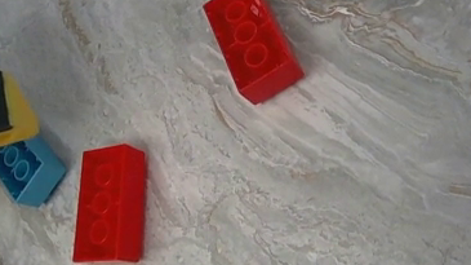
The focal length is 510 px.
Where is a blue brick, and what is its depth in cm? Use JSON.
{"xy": [29, 169], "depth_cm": 31.6}
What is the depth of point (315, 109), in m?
0.258
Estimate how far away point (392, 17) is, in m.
0.253
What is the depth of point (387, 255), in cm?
22.0
